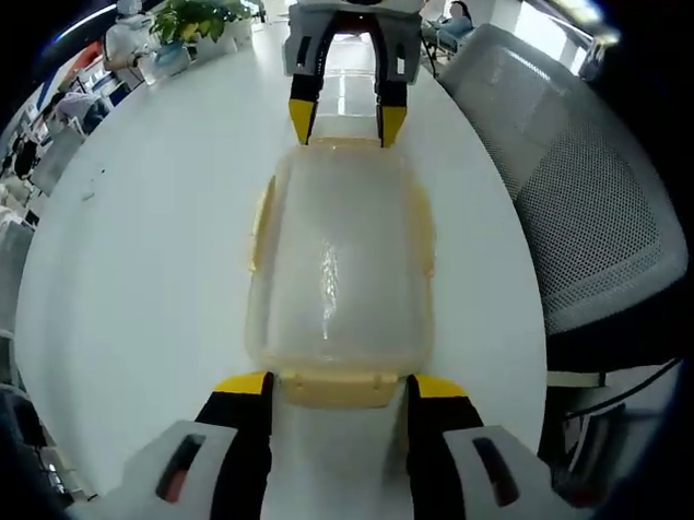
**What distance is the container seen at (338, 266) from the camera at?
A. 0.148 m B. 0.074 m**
A

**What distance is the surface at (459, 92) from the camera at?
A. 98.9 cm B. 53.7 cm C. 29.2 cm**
C

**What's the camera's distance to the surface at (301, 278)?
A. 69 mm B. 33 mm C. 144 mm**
C

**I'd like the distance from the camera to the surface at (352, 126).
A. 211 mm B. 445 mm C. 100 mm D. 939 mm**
A

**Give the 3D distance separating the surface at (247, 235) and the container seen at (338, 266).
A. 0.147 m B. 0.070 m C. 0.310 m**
B

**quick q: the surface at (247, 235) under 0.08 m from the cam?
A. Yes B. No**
B

